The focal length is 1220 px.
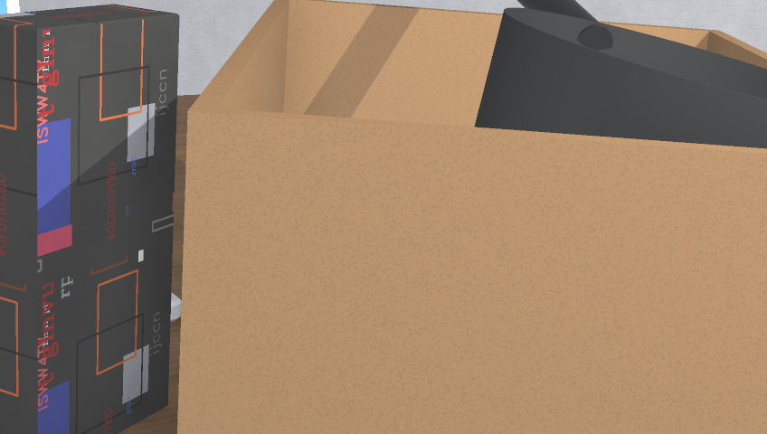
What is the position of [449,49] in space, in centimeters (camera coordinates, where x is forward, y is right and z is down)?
(82.0, 4.5, -11.3)

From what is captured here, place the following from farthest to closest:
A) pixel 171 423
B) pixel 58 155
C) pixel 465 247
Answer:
pixel 171 423 > pixel 58 155 > pixel 465 247

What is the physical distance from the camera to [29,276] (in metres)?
0.492

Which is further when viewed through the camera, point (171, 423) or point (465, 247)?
point (171, 423)

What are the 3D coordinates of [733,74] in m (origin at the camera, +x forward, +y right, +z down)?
(0.616, 0.177, -0.072)

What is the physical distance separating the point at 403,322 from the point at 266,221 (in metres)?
0.064

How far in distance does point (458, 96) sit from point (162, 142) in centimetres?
32.4

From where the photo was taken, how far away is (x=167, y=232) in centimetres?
56.3

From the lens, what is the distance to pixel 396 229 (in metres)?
0.447

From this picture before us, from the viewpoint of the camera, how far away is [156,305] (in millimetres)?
566

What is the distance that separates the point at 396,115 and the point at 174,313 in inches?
8.87

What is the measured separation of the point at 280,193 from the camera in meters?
0.443

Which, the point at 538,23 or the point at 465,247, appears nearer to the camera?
the point at 465,247

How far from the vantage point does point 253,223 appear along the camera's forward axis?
1.464 feet

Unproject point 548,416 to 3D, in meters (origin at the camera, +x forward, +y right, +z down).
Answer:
(0.468, 0.063, 0.077)

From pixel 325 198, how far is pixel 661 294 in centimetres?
13.0

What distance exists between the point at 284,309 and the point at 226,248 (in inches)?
1.25

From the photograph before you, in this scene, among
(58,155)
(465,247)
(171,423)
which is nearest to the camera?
(465,247)

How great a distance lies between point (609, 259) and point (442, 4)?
2843mm

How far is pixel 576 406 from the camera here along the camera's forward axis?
1.532 ft

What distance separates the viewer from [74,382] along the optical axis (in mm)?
524

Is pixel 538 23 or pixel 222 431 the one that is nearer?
pixel 222 431

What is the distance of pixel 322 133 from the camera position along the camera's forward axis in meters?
0.437
